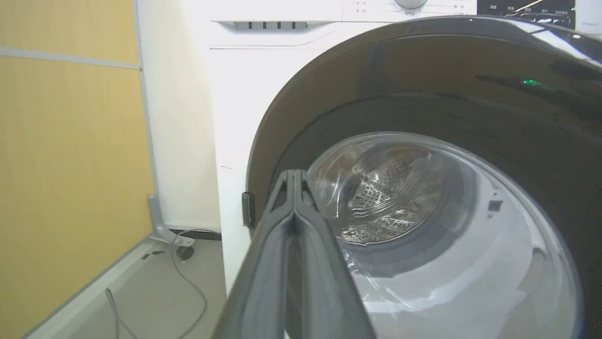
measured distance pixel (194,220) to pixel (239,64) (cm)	92.9
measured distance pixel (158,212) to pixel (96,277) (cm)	32.6
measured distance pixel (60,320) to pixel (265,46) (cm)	97.3
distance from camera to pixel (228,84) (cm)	37.3
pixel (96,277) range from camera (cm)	76.0
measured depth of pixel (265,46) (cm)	35.8
